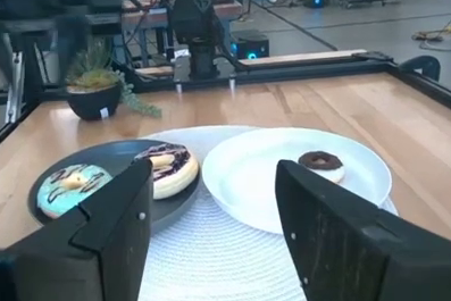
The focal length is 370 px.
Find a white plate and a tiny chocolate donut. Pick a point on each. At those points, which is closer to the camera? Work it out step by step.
White plate: pixel (240, 162), depth ≈ 45.7 cm
Tiny chocolate donut: pixel (320, 161), depth ≈ 40.5 cm
Comparison: 40.5 < 45.7
Closer to the camera: tiny chocolate donut
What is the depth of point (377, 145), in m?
0.472
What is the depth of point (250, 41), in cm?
289.9
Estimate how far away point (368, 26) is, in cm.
380.4
